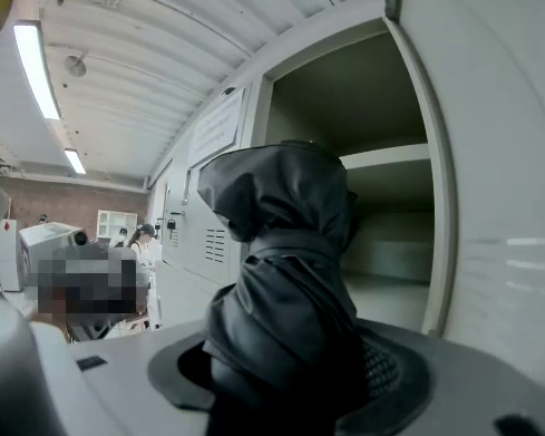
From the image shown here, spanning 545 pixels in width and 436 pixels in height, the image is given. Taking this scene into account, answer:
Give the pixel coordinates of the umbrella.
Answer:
(276, 284)

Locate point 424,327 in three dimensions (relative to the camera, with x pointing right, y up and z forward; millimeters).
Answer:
(125, -90, 89)

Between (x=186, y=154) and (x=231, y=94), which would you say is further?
(x=186, y=154)

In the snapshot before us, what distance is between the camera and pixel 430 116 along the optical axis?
0.10 m

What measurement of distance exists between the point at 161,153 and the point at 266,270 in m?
3.40

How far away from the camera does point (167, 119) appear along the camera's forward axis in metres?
1.88

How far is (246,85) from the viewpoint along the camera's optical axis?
13.20 inches

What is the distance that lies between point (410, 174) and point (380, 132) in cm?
30.8

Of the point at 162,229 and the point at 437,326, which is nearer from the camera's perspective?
the point at 437,326

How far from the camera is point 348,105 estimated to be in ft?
1.12

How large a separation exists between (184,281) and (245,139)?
0.38m

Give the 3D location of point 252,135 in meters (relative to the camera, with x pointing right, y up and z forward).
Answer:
(-0.037, 0.144, 0.285)

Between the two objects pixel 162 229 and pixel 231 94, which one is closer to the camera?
pixel 231 94

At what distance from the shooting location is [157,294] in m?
0.62

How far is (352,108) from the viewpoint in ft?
1.14

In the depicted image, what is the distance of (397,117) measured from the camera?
13.03 inches

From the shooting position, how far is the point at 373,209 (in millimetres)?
414

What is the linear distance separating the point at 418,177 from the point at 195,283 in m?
0.48
